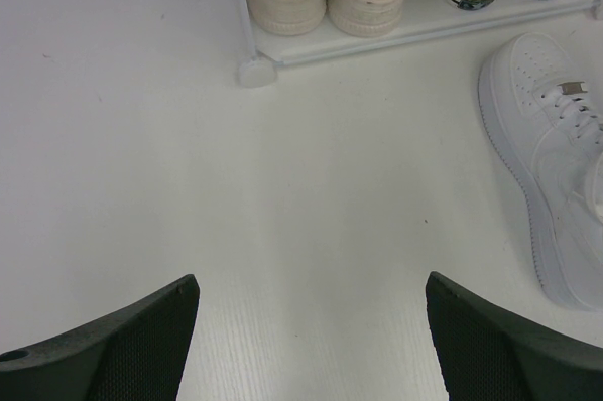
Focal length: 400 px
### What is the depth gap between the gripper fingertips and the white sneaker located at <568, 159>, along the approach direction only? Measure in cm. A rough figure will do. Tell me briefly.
I'd say 18 centimeters.

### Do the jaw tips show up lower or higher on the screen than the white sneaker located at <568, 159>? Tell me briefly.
The jaw tips are lower in the photo.

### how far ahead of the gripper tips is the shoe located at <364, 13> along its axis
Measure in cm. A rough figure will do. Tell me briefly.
Approximately 33 centimeters.

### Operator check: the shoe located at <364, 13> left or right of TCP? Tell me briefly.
Hmm, right.

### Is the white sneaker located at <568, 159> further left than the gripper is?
no

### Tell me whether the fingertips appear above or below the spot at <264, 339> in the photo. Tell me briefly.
The fingertips appear above the spot at <264, 339> in the photo.

